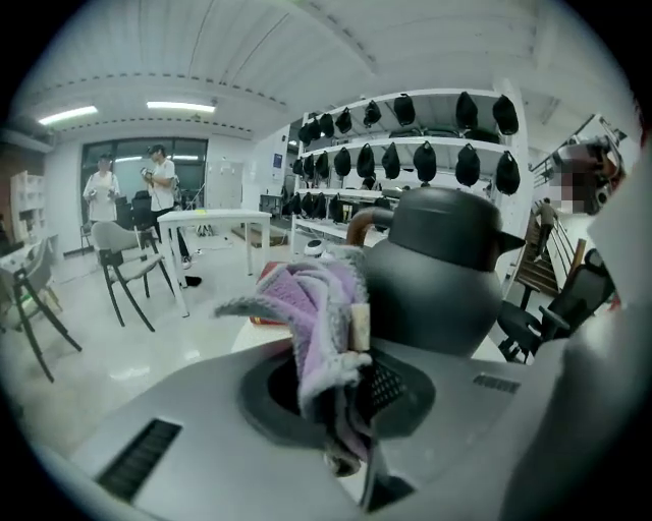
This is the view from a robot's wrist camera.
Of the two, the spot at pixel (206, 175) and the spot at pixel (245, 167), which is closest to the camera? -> the spot at pixel (206, 175)
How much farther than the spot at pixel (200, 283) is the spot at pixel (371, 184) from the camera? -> approximately 129 centimeters
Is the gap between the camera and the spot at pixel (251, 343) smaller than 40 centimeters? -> yes
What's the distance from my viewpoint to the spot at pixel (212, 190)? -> approximately 311 centimeters
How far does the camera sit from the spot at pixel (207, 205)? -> approximately 314 centimeters
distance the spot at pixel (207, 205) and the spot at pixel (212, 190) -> approximately 38 centimeters
